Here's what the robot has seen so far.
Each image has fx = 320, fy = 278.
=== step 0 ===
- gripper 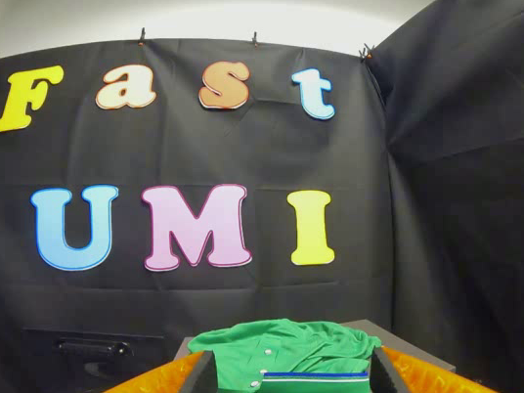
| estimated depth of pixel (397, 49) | 108.3 centimetres |
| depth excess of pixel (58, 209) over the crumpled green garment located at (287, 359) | 57.1 centimetres |
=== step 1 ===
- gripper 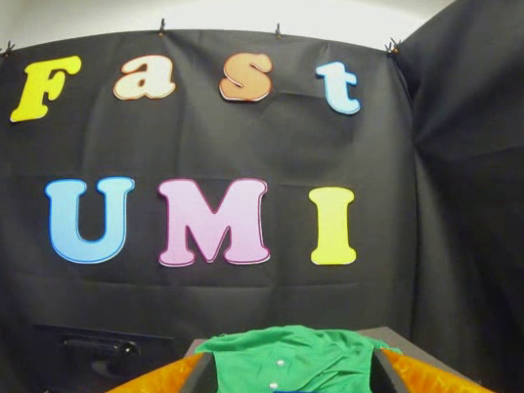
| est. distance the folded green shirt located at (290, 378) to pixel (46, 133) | 116.8 centimetres |
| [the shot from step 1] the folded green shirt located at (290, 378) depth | 29.9 centimetres |
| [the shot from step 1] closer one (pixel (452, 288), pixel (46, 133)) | pixel (452, 288) |
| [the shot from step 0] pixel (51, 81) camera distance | 102.6 centimetres |
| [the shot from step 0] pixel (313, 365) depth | 32.4 centimetres |
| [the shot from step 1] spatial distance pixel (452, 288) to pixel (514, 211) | 37.1 centimetres |
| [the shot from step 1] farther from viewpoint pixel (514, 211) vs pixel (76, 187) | pixel (76, 187) |
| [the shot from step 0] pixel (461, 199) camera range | 78.4 centimetres |
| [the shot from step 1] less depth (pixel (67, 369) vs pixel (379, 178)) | pixel (67, 369) |
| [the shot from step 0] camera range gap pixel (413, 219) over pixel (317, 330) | 55.7 centimetres |
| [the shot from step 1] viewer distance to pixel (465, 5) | 69.2 centimetres |
